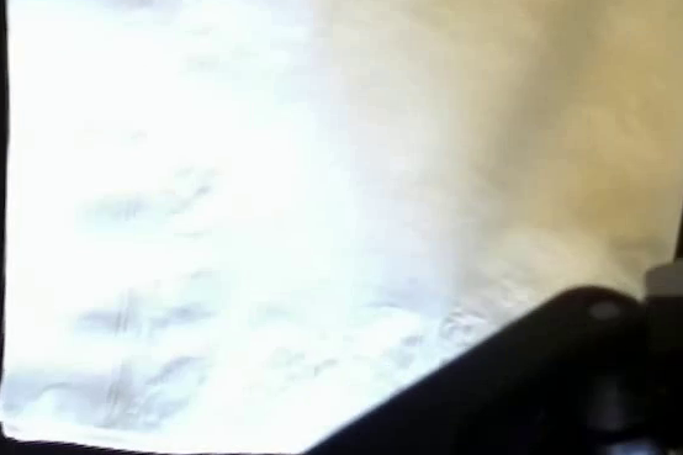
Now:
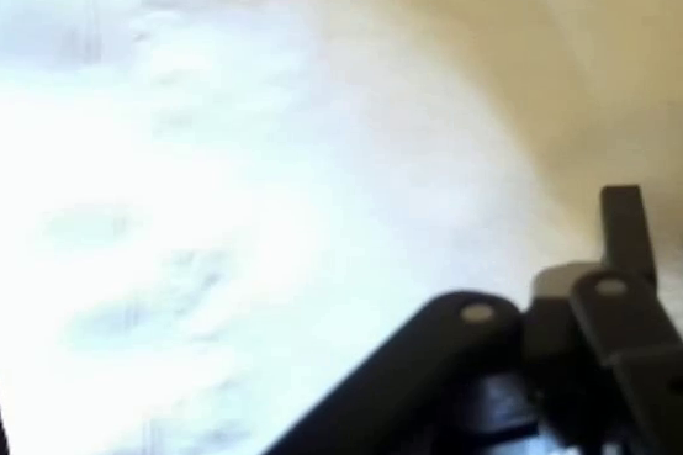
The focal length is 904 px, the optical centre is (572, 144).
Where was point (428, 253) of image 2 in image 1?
[374, 198]
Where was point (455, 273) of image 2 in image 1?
[393, 218]
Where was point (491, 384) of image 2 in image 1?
on the gripper
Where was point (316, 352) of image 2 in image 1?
[274, 259]
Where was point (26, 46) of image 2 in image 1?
out of view
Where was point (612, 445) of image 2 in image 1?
on the gripper
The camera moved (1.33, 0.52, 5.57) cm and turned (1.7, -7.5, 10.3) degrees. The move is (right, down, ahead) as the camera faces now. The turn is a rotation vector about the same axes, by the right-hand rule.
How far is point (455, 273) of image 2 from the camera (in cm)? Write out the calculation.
Match in image 1: (393, 218)
Lens distortion: small
Without the rotation = (393, 218) rotated by (-1.7, 7.5, -10.3) degrees = (531, 264)
Disparity in x = 531 - 455 = 76 px
Pixels from centre = 531 - 572 = -41 px
Depth = (focal length * move right - pixels from centre * move ahead) / disparity = (904 * 1.33 - (-41) * 5.57) / 76 = (1202.32 - (-228.37)) / 76 = 1430.69 / 76 = 18.8 cm
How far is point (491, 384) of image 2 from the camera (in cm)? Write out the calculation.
Match in image 1: it moves with the camera, so can't triangulate
Depth ~ 11.4 cm
